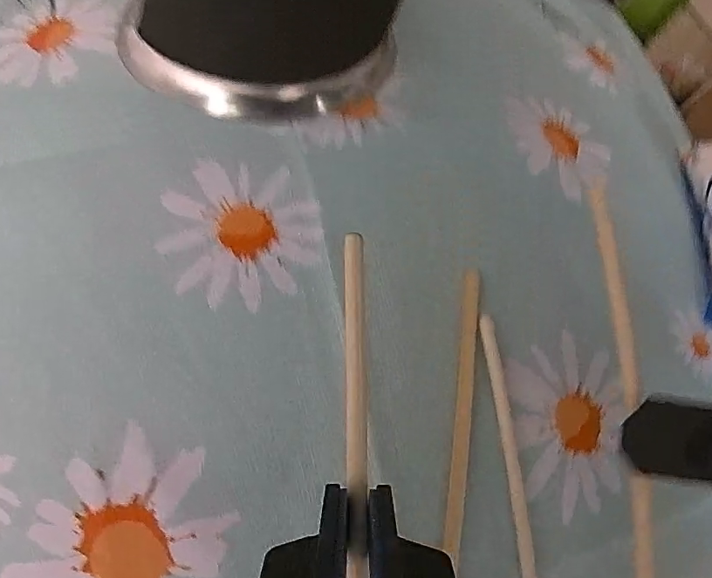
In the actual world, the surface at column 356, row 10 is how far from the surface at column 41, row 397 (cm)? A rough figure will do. 16 centimetres.
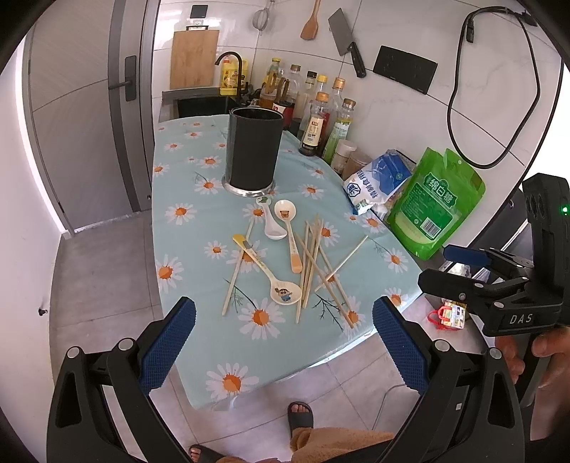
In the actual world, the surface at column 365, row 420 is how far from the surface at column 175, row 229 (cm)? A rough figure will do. 129 centimetres.
